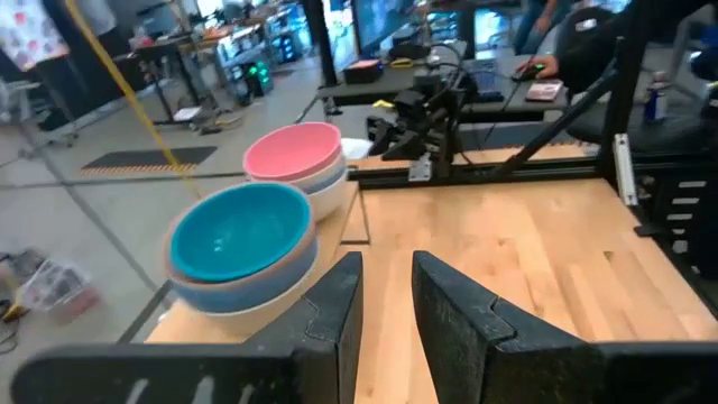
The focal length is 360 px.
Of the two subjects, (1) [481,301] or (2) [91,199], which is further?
(2) [91,199]

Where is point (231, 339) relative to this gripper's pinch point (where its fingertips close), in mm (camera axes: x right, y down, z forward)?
(-154, 128, 290)

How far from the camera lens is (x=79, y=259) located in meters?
2.37

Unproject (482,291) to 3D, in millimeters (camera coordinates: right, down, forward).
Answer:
(26, 18, 76)

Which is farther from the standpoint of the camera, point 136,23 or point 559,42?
point 136,23

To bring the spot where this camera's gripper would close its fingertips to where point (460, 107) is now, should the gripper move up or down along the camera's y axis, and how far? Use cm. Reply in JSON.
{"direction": "up", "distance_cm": 23.3}

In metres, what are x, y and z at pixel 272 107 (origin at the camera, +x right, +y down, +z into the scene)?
(-1.085, -1.197, 4.387)

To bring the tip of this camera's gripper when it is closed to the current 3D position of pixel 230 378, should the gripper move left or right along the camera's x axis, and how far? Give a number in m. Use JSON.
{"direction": "left", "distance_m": 0.023}

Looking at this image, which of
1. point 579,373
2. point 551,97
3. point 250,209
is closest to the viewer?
point 579,373

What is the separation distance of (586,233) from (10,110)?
19.383ft

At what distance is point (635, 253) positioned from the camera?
63.3cm

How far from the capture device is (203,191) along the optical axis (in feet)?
9.35

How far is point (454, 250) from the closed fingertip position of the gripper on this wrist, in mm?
623

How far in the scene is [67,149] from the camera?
4293mm

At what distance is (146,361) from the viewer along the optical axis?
3.4 centimetres

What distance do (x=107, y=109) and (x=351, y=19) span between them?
5245 mm

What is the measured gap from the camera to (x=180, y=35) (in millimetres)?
4381

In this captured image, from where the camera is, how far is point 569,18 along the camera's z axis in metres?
1.39

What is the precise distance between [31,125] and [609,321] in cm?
601.4

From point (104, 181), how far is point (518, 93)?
3672 mm

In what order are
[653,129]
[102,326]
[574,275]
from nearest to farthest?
1. [574,275]
2. [653,129]
3. [102,326]

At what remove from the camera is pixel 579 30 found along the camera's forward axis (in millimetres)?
1332

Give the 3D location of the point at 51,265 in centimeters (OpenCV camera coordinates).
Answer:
(-171.0, 32.6, 197.5)

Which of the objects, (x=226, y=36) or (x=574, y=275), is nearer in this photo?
(x=574, y=275)

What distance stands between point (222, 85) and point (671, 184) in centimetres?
462.9

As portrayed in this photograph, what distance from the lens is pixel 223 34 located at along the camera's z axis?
4.42m

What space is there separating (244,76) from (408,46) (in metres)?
3.72
